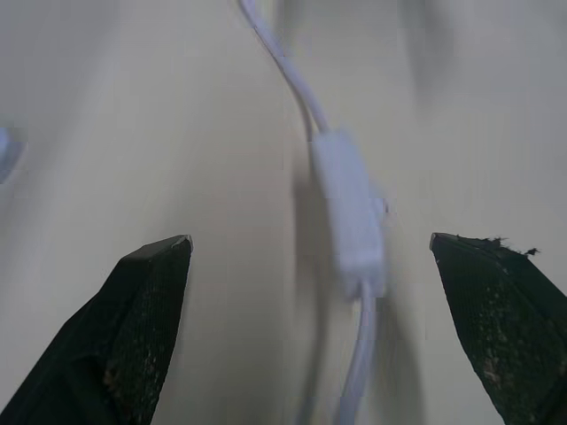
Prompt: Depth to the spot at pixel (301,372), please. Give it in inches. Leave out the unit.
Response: 4.7

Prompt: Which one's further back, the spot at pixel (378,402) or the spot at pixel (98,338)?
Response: spot at pixel (378,402)

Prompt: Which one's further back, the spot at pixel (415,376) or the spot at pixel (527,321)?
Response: spot at pixel (415,376)

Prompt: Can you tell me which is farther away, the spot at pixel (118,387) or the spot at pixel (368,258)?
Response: spot at pixel (368,258)

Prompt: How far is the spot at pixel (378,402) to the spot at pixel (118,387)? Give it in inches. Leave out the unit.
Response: 3.4

